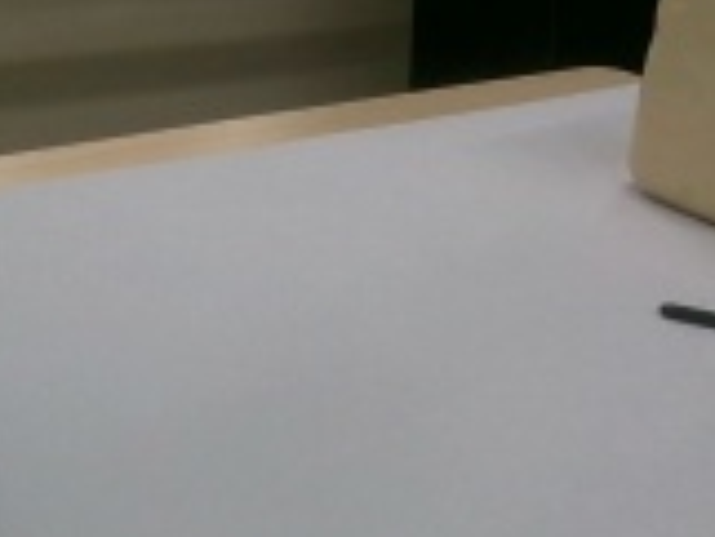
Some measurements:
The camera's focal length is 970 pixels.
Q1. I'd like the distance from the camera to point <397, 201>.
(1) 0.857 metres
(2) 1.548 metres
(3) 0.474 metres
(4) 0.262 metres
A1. (3) 0.474 metres

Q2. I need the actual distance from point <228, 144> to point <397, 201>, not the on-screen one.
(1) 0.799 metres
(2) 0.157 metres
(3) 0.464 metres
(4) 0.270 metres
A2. (2) 0.157 metres

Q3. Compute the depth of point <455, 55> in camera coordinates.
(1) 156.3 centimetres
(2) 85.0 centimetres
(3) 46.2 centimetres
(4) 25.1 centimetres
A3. (1) 156.3 centimetres

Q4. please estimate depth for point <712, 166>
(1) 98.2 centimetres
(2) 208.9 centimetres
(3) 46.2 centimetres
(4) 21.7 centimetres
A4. (3) 46.2 centimetres

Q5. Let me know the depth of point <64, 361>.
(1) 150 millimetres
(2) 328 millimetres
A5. (2) 328 millimetres

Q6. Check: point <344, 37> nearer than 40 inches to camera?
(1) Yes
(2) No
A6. (2) No

